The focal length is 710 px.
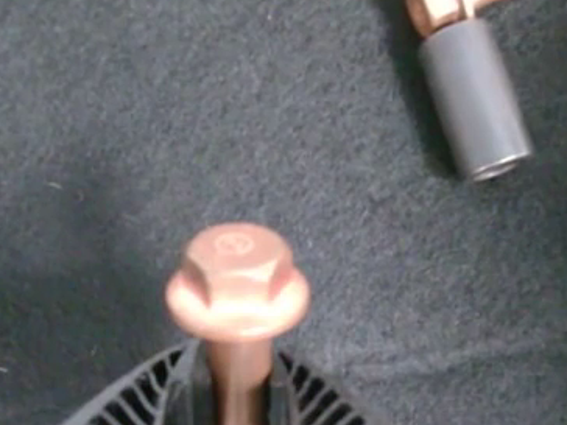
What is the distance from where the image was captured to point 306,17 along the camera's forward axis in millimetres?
181

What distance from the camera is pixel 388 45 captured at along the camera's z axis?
17.9 cm

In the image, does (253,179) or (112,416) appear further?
(253,179)

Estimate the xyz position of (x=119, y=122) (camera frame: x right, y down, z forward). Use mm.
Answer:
(-41, -22, 179)

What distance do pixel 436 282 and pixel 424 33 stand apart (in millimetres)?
60

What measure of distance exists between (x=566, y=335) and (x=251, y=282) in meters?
0.095

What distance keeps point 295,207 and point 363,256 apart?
2.0 cm

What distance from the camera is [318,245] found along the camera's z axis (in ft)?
0.565

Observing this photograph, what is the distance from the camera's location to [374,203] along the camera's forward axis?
0.568ft

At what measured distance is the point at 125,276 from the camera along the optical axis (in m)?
0.172

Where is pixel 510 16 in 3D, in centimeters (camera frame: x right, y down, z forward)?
(5.5, -4.8, 17.8)

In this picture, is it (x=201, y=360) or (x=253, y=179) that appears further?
(x=253, y=179)

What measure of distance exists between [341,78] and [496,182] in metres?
0.045

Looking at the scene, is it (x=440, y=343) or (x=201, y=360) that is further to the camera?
(x=440, y=343)

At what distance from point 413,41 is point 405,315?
67 mm

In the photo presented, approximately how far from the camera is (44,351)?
170mm

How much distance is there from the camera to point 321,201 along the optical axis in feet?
0.570

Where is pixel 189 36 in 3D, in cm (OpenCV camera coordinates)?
(-2.4, -4.4, 18.2)

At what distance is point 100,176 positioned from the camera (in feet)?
0.579

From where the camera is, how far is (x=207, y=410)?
0.397ft

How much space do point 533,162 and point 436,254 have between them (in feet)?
0.105
